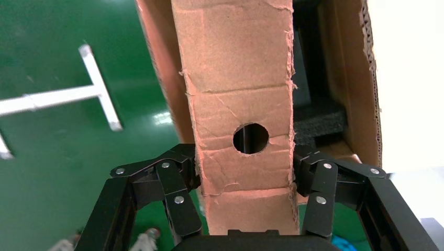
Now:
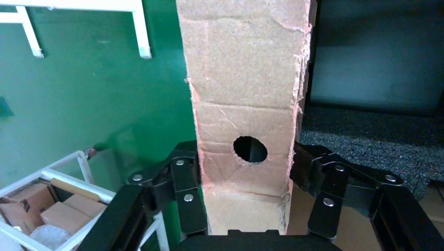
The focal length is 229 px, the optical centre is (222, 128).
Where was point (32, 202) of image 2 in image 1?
out of view
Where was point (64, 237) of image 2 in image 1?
out of view
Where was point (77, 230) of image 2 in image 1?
out of view
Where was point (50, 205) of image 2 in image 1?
out of view
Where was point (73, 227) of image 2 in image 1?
out of view
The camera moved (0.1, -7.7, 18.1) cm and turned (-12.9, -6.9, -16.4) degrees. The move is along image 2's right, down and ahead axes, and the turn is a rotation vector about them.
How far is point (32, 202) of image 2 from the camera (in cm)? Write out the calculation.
Same point in image 1: out of view, so can't triangulate
Depth ≈ 124.8 cm
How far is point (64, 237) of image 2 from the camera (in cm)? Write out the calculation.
Same point in image 1: out of view, so can't triangulate
Depth ≈ 114.5 cm
